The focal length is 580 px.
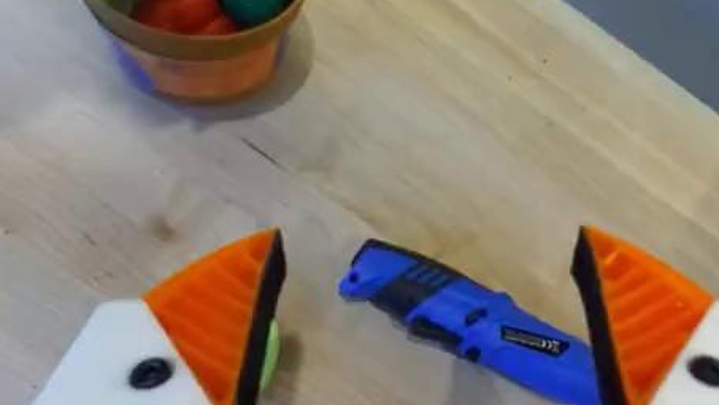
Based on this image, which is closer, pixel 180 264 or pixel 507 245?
pixel 180 264

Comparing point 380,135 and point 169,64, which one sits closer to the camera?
point 169,64

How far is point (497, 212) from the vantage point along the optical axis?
1.481 ft

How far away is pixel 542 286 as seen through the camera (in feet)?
1.428

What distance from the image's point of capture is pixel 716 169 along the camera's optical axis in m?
0.517

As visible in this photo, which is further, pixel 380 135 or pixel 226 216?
pixel 380 135

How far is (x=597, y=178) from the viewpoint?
48.4 centimetres

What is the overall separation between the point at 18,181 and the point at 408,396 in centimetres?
28.3

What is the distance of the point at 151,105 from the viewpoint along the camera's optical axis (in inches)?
16.72

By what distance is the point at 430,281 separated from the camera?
14.91 inches

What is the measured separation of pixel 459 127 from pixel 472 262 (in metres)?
0.115

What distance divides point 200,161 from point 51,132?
93 mm

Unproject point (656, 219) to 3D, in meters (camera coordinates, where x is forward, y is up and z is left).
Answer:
(0.481, -0.015, -0.258)

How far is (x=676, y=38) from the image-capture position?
1.400 m

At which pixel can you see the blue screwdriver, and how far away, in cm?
(464, 323), 37.3 cm

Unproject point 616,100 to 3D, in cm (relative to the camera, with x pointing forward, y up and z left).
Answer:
(52.1, 9.5, -24.0)

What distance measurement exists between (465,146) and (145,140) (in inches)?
9.34

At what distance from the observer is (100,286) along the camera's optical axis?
375 millimetres
